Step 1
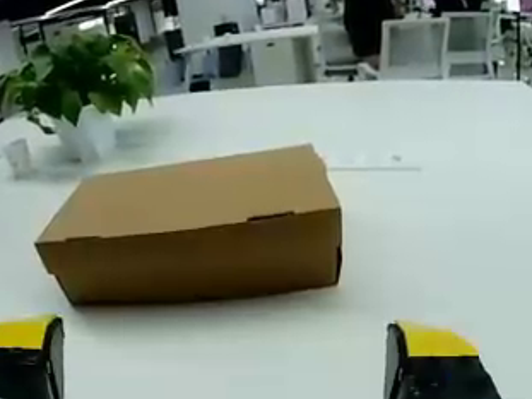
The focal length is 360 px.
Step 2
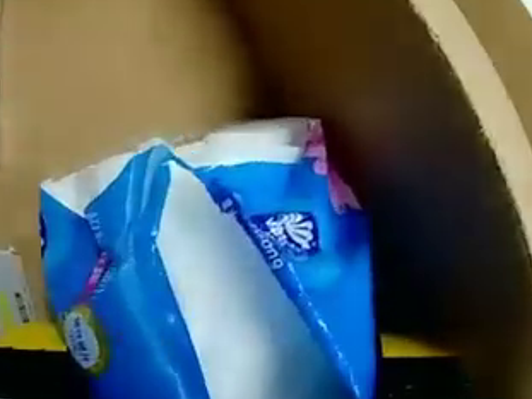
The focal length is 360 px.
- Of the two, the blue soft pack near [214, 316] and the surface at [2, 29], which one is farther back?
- the surface at [2, 29]
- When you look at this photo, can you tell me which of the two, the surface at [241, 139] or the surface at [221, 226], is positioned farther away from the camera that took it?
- the surface at [241, 139]
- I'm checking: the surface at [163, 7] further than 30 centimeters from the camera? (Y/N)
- N
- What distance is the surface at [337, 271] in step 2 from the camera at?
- approx. 8.4 centimeters
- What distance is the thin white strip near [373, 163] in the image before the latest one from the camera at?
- approx. 56.7 centimeters
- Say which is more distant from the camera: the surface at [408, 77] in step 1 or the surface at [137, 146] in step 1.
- the surface at [408, 77] in step 1
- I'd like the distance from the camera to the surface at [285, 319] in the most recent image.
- approx. 7.6 centimeters
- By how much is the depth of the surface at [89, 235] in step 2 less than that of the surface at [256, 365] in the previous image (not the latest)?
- 19.2 centimeters
